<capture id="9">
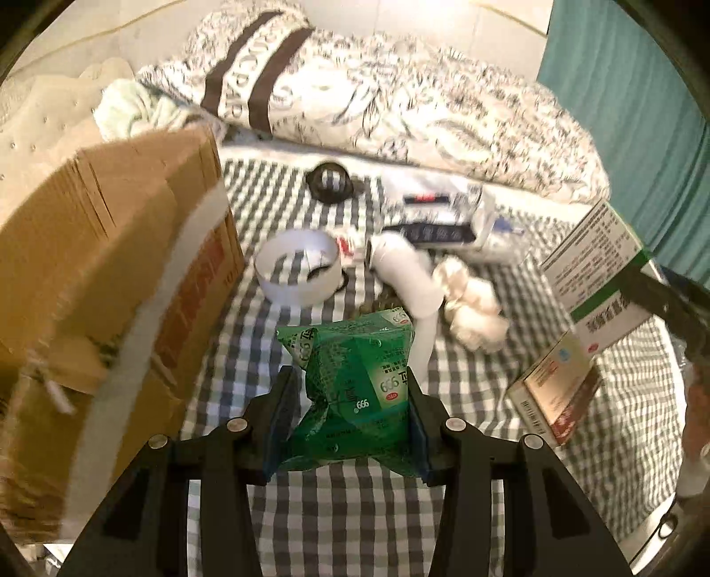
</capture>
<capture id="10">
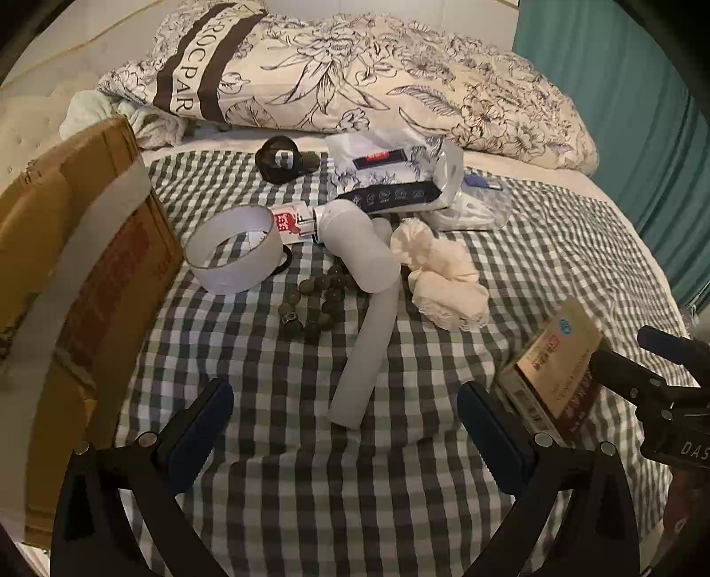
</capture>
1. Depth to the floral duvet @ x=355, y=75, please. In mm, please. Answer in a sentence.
The depth at the floral duvet @ x=355, y=75 is 312 millimeters.
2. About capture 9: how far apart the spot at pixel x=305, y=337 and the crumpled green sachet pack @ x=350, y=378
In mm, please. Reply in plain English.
Straight-line distance, the spot at pixel x=305, y=337 to the crumpled green sachet pack @ x=350, y=378: 24 millimeters.
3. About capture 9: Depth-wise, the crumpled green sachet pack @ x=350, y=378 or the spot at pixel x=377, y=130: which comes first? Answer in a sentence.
Comparing the crumpled green sachet pack @ x=350, y=378 with the spot at pixel x=377, y=130, the nearer to the camera is the crumpled green sachet pack @ x=350, y=378.
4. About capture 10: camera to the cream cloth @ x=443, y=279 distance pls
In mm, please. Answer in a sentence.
Looking through the camera, the cream cloth @ x=443, y=279 is about 173 millimeters away.
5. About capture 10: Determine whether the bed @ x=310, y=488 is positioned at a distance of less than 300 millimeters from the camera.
Yep
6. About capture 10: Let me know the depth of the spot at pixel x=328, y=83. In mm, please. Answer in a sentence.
The depth at the spot at pixel x=328, y=83 is 310 millimeters.
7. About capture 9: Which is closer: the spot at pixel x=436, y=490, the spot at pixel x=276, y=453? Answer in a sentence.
In the comparison between the spot at pixel x=436, y=490 and the spot at pixel x=276, y=453, the closer to the camera is the spot at pixel x=276, y=453.
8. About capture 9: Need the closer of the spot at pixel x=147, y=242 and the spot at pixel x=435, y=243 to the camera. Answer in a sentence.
Checking the spot at pixel x=147, y=242 against the spot at pixel x=435, y=243, the one with less depth is the spot at pixel x=147, y=242.
